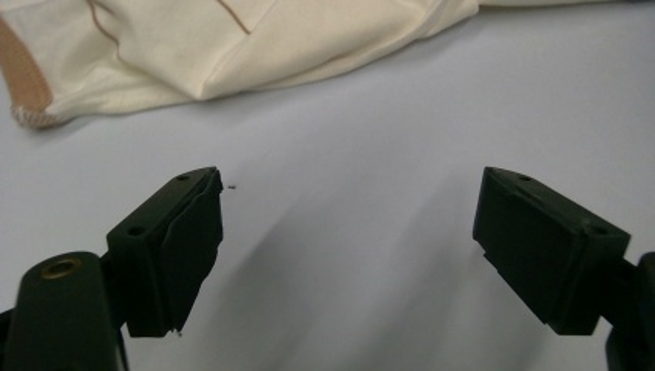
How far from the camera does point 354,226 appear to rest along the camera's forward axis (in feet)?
0.384

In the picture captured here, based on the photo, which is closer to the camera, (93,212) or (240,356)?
(240,356)

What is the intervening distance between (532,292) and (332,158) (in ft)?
0.256

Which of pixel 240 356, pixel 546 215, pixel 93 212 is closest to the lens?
pixel 546 215

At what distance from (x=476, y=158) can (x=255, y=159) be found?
0.278 ft

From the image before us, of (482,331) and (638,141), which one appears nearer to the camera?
(482,331)

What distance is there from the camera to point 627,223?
0.374 feet

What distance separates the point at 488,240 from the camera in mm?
92

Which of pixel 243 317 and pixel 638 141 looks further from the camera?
pixel 638 141

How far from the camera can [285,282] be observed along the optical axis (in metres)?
0.109

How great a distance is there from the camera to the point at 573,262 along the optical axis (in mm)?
67

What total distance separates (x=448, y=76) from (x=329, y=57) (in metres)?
0.053

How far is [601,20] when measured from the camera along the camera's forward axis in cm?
15.9

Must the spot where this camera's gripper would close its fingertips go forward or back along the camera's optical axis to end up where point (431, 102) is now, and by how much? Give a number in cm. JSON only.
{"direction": "forward", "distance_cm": 2.9}

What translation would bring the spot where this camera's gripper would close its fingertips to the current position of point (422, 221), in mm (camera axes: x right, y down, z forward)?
(23, 11, 6)

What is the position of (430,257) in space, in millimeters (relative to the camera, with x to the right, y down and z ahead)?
(34, 24, 112)

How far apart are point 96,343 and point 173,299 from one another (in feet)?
0.075

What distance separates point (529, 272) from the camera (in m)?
0.078

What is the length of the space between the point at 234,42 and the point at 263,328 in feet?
0.400

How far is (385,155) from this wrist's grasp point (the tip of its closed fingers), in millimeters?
26

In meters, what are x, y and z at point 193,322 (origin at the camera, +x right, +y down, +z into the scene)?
(-0.042, 0.043, 0.105)

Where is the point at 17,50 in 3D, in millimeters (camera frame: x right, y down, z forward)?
(-148, -65, 159)

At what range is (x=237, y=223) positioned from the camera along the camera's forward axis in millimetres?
119

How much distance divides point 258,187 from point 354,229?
0.039 meters

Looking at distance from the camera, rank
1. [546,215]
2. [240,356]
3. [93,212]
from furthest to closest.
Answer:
[93,212], [240,356], [546,215]

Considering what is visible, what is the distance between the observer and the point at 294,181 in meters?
0.125

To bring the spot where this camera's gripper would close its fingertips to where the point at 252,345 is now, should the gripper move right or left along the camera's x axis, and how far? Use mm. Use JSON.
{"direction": "left", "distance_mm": 33}
